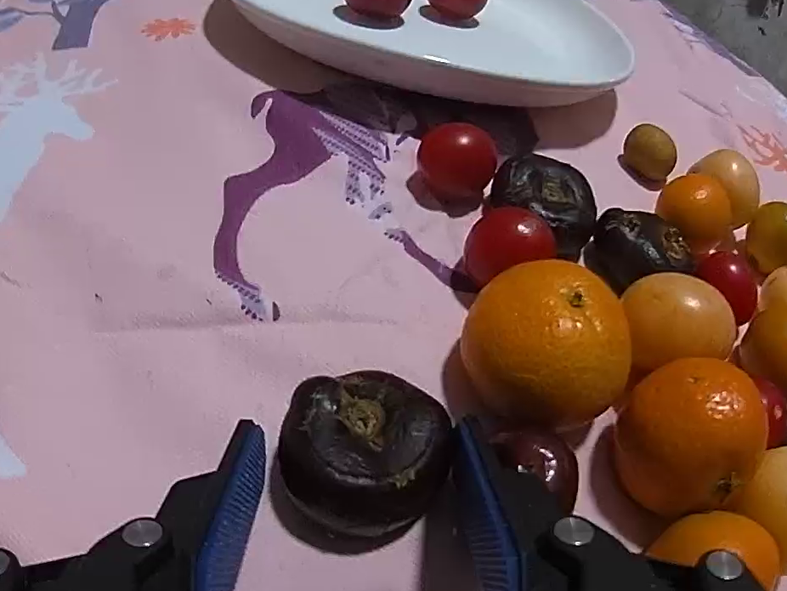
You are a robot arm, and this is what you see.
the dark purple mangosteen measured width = 38 millimetres
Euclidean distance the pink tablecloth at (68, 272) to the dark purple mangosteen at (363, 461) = 109 millimetres
